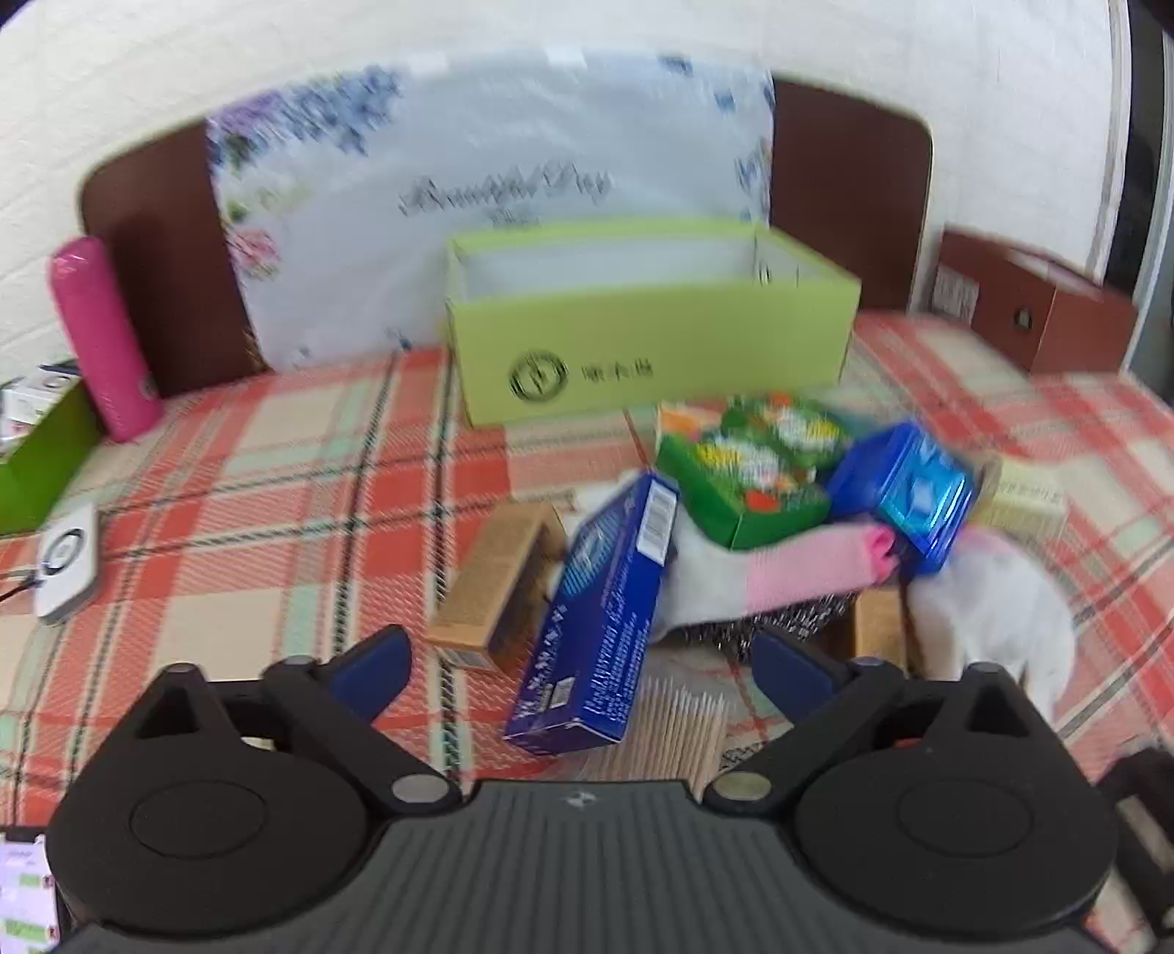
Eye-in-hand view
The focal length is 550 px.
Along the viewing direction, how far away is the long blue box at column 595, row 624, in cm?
17.8 cm
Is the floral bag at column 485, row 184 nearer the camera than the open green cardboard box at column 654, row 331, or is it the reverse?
the open green cardboard box
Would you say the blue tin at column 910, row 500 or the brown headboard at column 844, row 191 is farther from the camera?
the brown headboard
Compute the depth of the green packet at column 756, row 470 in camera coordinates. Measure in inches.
9.4 in
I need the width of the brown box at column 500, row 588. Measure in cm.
3.7 cm
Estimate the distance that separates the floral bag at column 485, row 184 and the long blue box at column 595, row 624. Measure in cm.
37.3 cm
